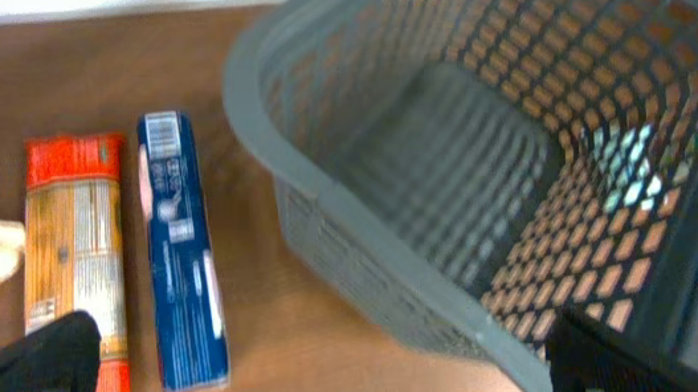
red-orange pasta pack in frame ... yes
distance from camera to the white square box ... white square box not found
